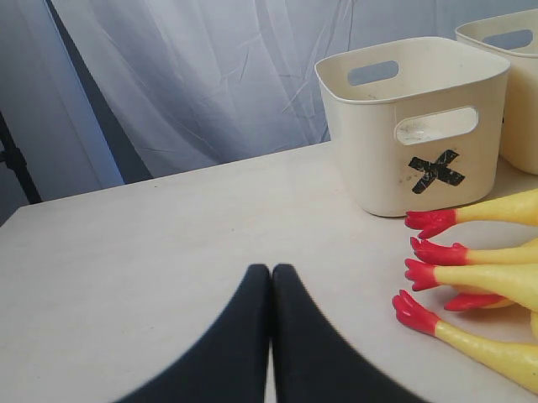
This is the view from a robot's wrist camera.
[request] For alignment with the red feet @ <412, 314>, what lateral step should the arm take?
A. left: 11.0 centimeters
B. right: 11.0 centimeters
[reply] B
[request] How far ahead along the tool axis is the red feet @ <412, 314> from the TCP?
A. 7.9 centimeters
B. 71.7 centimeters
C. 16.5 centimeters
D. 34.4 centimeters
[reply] C
